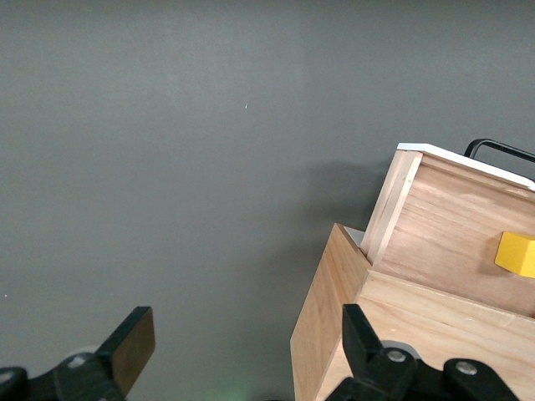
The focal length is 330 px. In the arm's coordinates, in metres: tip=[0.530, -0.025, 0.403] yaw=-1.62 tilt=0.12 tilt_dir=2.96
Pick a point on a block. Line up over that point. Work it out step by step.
Block: pixel (515, 256)
Spot straight below the gripper: (267, 191)
Offset right in the image ≈ 0.340 m
Offset up in the image ≈ -0.071 m
Image right, in the arm's axes = (cos(yaw), sin(yaw)) = (cos(-1.62), sin(-1.62)) = (-0.049, -0.999)
Image up, in the arm's axes = (-sin(yaw), cos(yaw)) = (0.999, -0.049)
Move = offset right × image right + offset up × image up = 0.340 × (-0.049, -0.999) + (-0.071) × (0.999, -0.049) = (-0.088, -0.336) m
Goal = tip + move = (0.530, -0.025) + (-0.088, -0.336) = (0.442, -0.361) m
Length of the move = √((-0.088)² + (-0.336)²) = 0.347 m
Lined up to begin with (within 0.02 m)? 0.347 ≥ 0.02, so no
